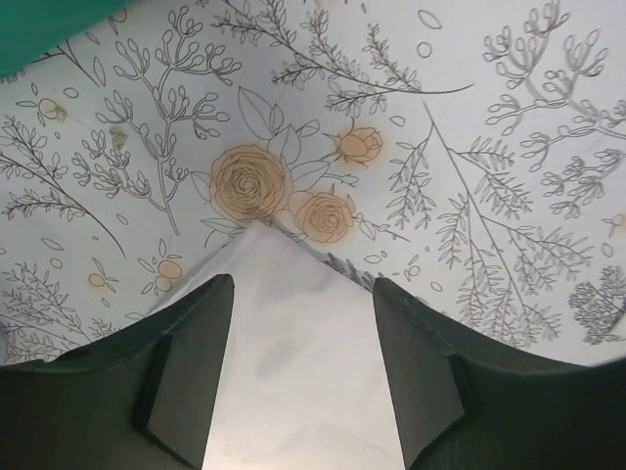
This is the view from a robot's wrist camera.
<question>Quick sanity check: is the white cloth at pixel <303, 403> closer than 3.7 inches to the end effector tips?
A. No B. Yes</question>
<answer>A</answer>
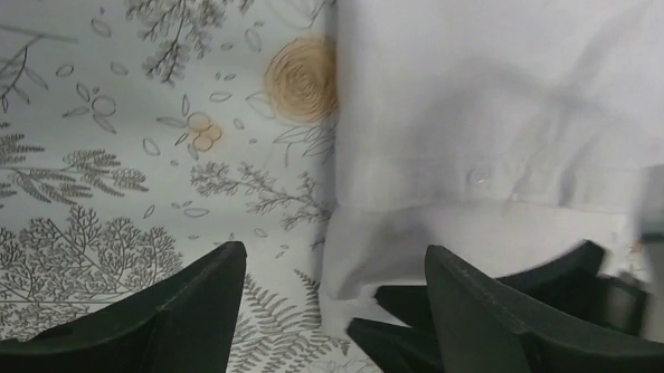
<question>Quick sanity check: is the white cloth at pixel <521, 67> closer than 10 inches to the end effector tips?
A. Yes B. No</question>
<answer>A</answer>
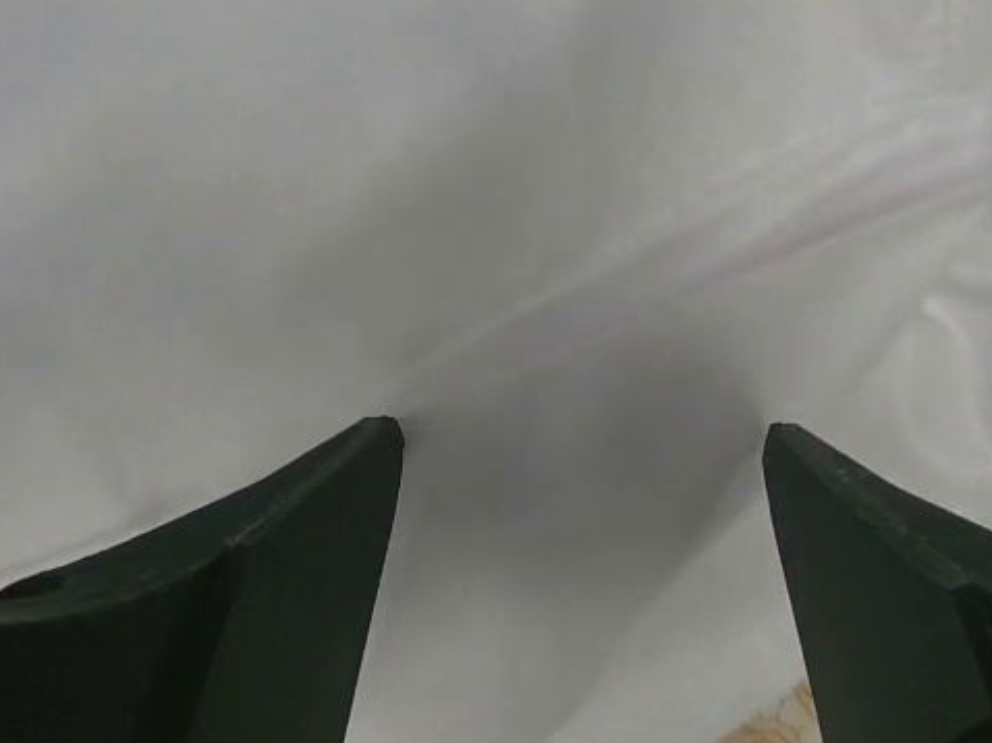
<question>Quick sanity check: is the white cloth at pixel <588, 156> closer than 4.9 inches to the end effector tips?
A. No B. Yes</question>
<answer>B</answer>
